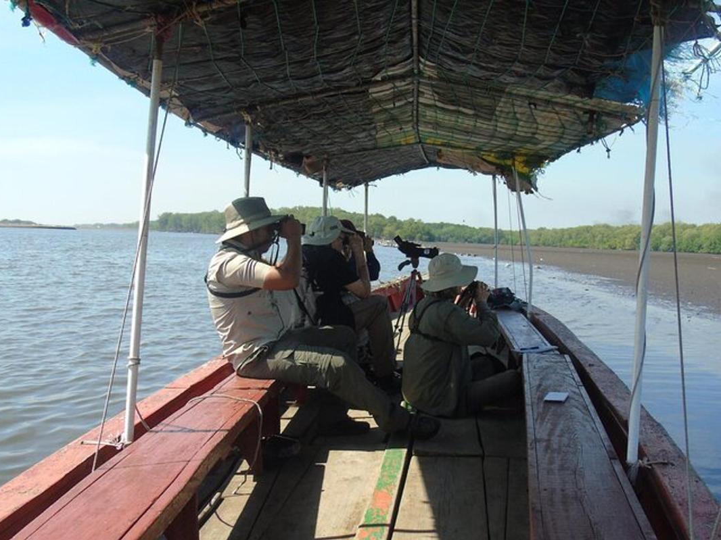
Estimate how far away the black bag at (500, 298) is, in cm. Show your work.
Edge pixels: (487, 298), (517, 298)
True size ≈ 33.9 cm
Size in the image = 517 − 487 = 30 px
Focal length ≈ 640 px
Distance = focal length × true size ÷ size in the image = 640 × 33.9 ÷ 30 = 723.2 cm
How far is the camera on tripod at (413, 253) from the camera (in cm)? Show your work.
Edge pixels: (398, 249), (439, 249)
True size ≈ 33.2 cm
Size in the image = 439 − 398 = 41 px
Distance = focal length × true size ÷ size in the image = 640 × 33.2 ÷ 41 = 518.2 cm
